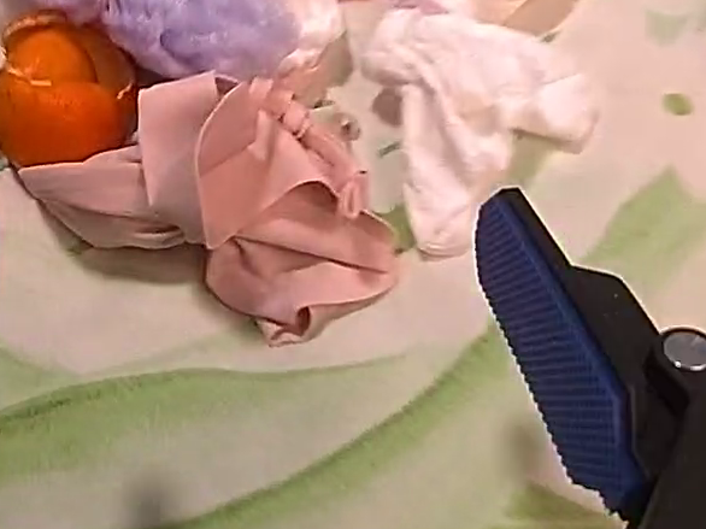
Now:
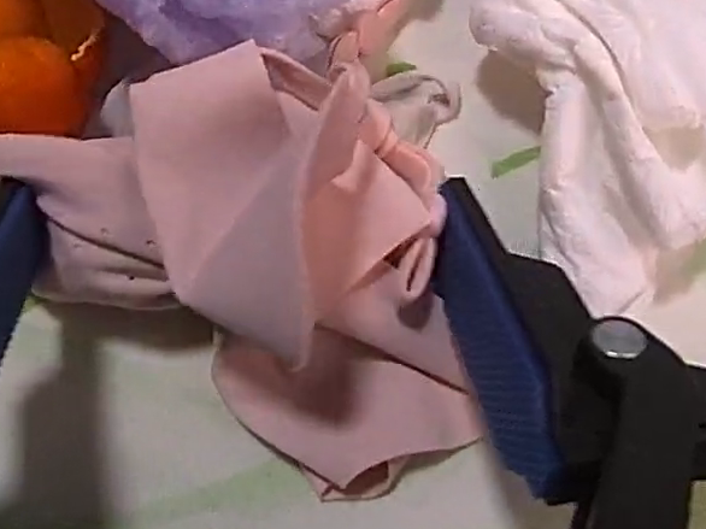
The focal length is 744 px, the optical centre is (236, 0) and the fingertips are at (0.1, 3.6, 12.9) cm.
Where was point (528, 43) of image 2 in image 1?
[387, 71]
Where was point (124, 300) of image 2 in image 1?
[148, 243]
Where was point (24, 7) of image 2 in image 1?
[83, 64]
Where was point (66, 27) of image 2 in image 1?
[109, 78]
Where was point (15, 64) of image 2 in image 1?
[81, 92]
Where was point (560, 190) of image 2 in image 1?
[409, 151]
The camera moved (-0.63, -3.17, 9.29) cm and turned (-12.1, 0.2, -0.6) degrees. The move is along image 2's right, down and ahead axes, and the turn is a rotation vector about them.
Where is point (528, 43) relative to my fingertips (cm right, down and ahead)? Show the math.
In image 1: (387, 71)
Lens distortion: too large to triangulate
Estimated depth ≈ 12.3 cm
Right of the camera ≈ 5.1 cm
Down from the camera ≈ 0.8 cm
From the fingertips = (right, down, depth) − fingertips = (5.1, 0.8, 12.3) − (0.1, 3.6, 12.9) = (5.0, -2.8, -0.6) cm
Is that point where the fingertips would close? no
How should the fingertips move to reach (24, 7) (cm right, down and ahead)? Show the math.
In image 1: (83, 64)
Lens distortion: small
Without the rotation = (83, 64) rotated by (12.1, -0.2, 0.6) degrees = (80, -95)
Disparity in y = -95 − 7 = -102 px
Pixels from centre = -95 − 0 = -95 px
Depth = (focal length × move down − pixels from centre × move ahead) ÷ disparity = (744 × (-3.17) − (-95) × 9.29) ÷ (-102) = (-2358.48 − (-882.55)) ÷ (-102) = -1475.93 ÷ (-102) = 14.5 cm
Right of the camera ≈ -4.3 cm
Down from the camera ≈ 0.2 cm
From the fingertips = (right, down, depth) − fingertips = (-4.3, 0.2, 14.5) − (0.1, 3.6, 12.9) = (-4.4, -3.4, 1.6) cm
Is that point where the fingertips would close? no
